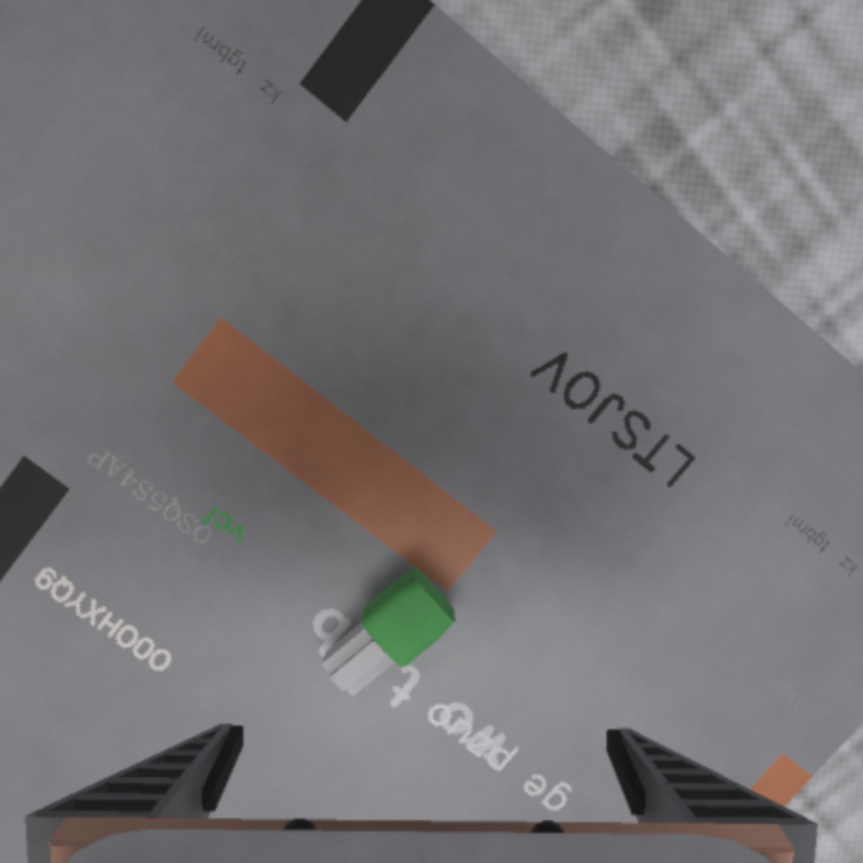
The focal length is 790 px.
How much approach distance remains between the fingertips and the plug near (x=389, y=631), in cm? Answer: 3.8 centimeters
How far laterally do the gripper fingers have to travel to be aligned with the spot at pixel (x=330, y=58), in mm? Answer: 22 millimeters to the left
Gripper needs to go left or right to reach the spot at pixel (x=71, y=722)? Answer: left
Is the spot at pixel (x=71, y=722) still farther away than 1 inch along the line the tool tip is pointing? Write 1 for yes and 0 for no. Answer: 1
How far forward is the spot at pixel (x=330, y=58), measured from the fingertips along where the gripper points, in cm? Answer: 4.8 centimeters
